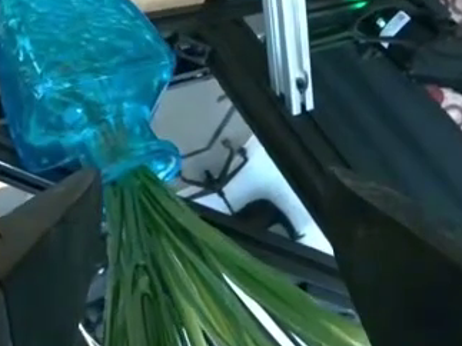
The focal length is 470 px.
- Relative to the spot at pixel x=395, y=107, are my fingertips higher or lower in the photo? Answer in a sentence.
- The fingertips are lower in the photo.
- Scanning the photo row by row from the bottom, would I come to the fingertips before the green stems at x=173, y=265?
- No.
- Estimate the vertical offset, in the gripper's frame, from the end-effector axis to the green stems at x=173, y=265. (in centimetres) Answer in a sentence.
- In gripper coordinates, the vertical correction needed to align with the green stems at x=173, y=265 is 4.2 centimetres down.
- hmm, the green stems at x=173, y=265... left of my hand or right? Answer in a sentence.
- The lateral correction needed for the green stems at x=173, y=265 is to the left.
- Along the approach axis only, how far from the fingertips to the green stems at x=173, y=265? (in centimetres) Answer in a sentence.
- Along where the gripper points, the separation between its tips and the green stems at x=173, y=265 is 2.6 centimetres.
